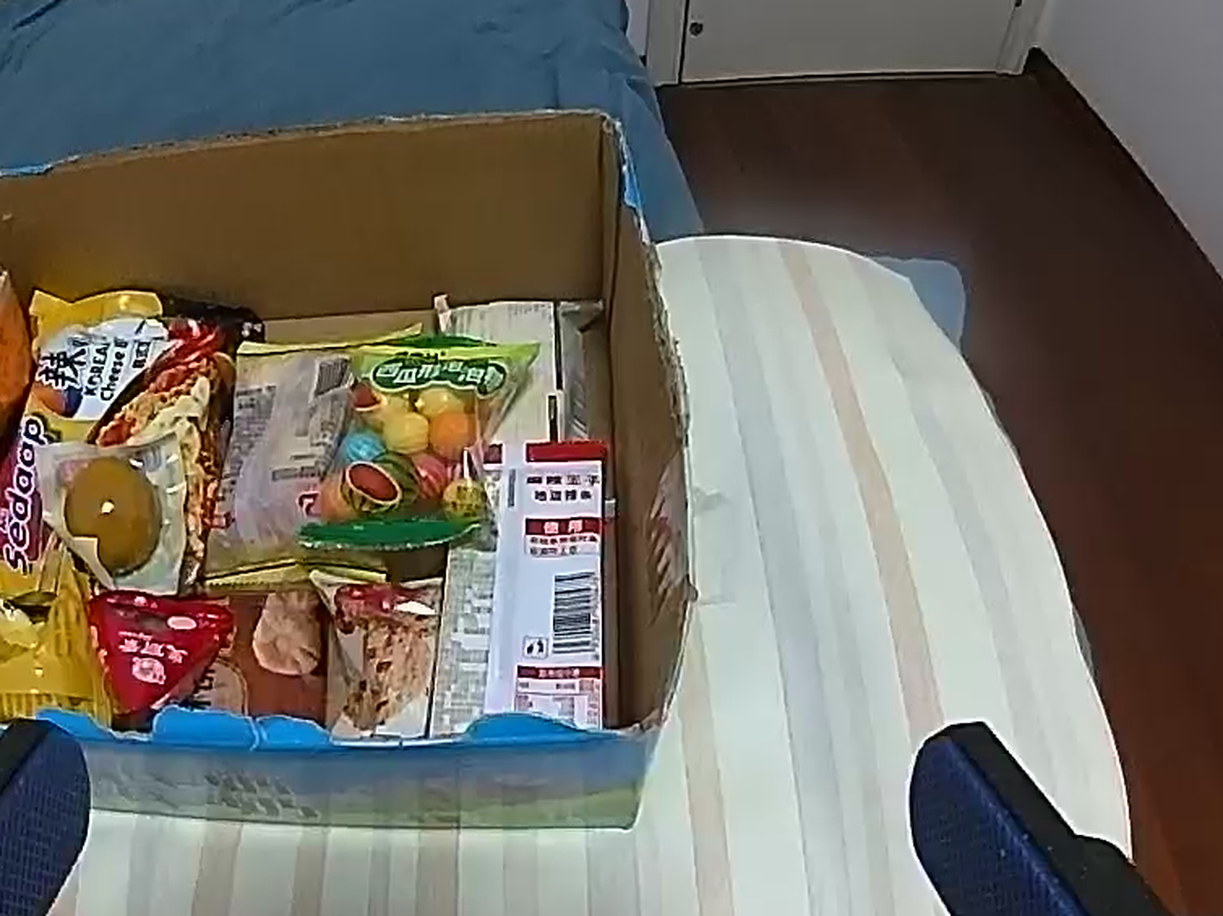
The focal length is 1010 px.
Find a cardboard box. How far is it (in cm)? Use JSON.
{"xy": [381, 222], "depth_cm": 42.6}
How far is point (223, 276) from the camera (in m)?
0.453
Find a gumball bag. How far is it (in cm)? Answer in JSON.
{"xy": [425, 399], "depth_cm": 36.3}
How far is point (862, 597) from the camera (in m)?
0.370
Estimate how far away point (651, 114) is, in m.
1.133
